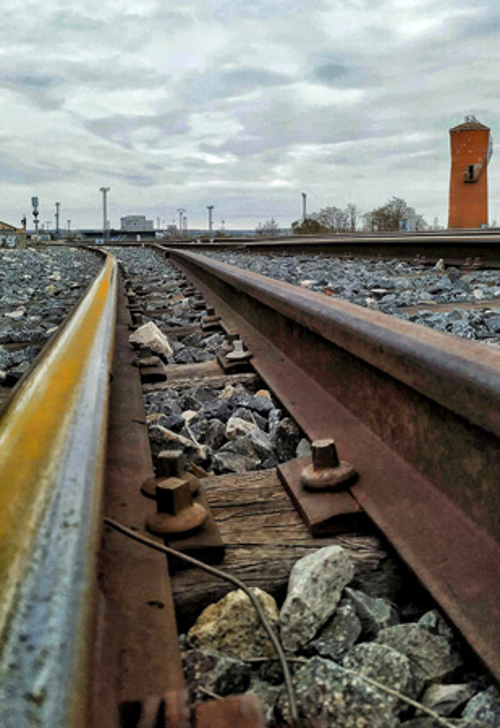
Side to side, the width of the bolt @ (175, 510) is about 0.058 metres.
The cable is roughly 0.005 metres across.
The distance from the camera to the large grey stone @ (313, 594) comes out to 0.996 metres.
